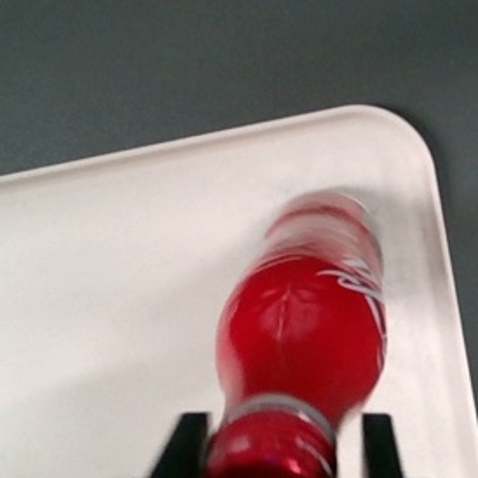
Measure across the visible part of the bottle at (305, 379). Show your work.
Real size ≈ 3.9 cm
Edge pixels: (218, 370), (373, 386)
Size in the image = √((373 − 218)² + (386 − 370)²) = 156 px
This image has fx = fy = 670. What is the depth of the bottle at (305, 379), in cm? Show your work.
Distance from the camera = focal length × real size ÷ size in the image = 670 × 3.9 ÷ 156 = 16.8 cm
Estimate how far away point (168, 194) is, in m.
0.316
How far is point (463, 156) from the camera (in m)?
0.306
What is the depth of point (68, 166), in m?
0.316
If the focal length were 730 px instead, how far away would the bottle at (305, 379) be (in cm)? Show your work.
Distance from the camera = focal length × real size ÷ size in the image = 730 × 3.9 ÷ 156 = 18.2 cm
